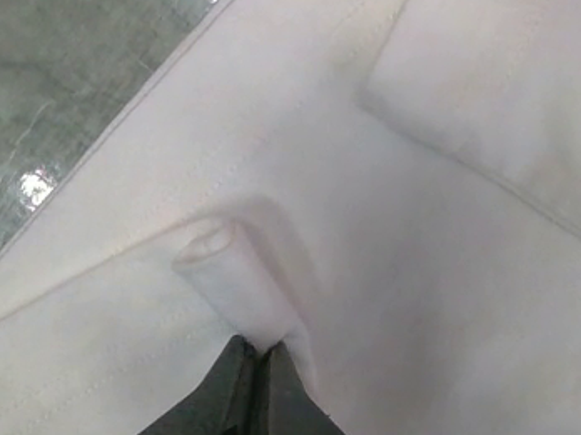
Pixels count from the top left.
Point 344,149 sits 5.8 in from the camera.
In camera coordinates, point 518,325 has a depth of 6.0 in.
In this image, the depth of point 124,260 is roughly 6.1 in.
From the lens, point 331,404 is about 6.2 in away.
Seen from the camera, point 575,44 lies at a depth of 5.6 in.
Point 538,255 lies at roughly 5.9 in from the camera.
